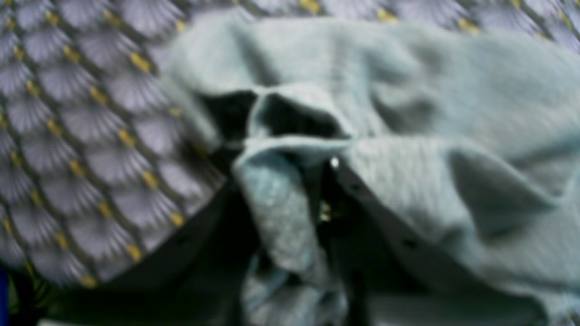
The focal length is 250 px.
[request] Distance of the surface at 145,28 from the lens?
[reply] About 12.7 centimeters.
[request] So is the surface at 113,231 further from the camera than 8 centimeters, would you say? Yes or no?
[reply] Yes
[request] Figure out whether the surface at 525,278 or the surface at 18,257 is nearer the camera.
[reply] Looks like the surface at 525,278.
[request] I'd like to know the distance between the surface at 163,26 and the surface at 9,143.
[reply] Estimated: 10.3 centimeters.
